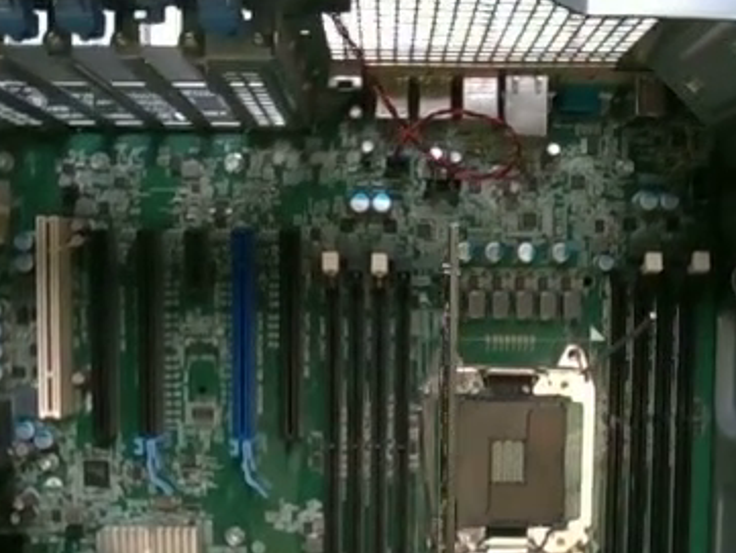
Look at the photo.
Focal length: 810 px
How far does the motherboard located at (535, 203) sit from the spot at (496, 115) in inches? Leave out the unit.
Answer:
2
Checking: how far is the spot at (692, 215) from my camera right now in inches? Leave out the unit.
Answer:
14
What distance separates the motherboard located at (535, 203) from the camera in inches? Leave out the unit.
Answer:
14
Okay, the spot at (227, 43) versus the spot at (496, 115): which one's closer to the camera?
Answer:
spot at (227, 43)
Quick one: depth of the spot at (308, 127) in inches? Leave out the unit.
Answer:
14
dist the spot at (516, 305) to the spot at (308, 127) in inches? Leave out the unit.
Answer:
5
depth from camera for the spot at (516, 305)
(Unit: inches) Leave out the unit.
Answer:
14
